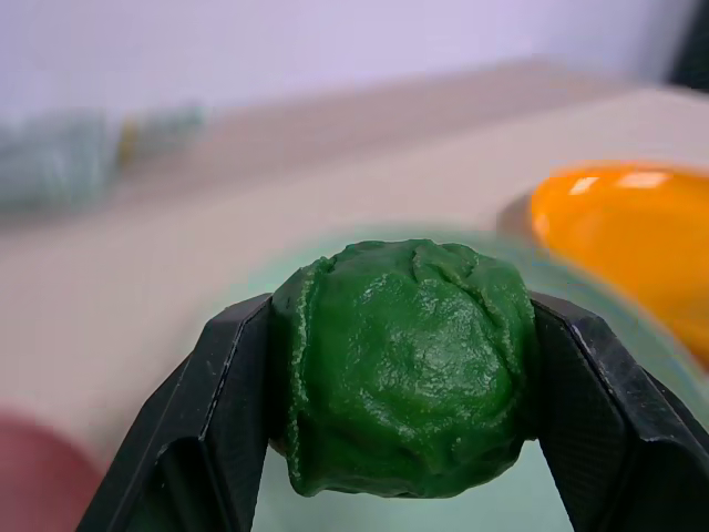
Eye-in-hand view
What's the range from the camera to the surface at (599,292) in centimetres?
19.7 cm
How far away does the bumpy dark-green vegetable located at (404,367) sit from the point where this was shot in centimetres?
7.4 cm
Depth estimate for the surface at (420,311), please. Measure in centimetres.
7.9 cm
